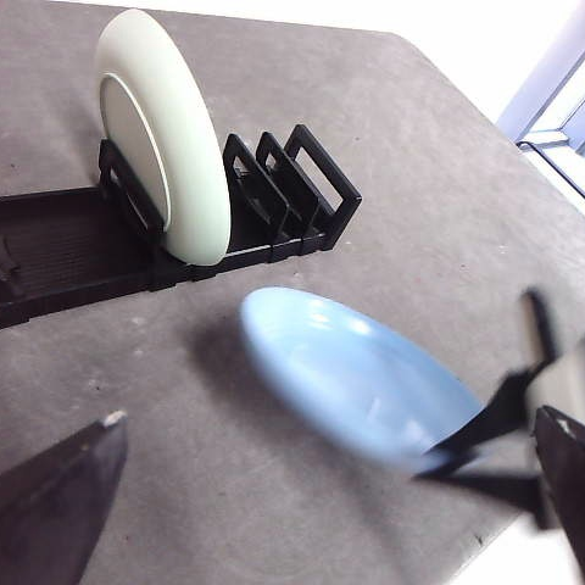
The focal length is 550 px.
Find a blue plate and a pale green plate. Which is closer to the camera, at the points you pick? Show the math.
Blue plate: pixel (346, 373), depth ≈ 44.2 cm
Pale green plate: pixel (163, 134), depth ≈ 36.5 cm
Depths: 36.5 < 44.2
Closer: pale green plate
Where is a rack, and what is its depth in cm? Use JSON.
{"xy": [56, 245], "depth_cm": 47.2}
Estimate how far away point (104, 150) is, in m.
0.477
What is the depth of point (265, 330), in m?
0.418
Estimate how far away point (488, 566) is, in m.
0.459
